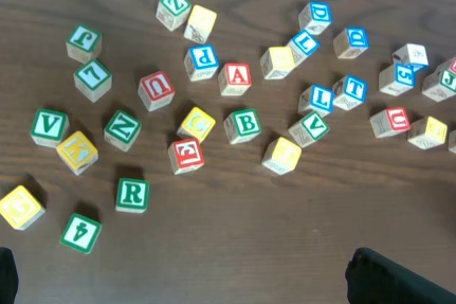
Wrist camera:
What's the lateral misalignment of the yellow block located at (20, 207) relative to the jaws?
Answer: left by 5.8 in
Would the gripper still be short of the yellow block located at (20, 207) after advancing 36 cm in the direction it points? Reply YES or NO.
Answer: NO
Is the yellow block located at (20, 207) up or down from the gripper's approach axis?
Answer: down
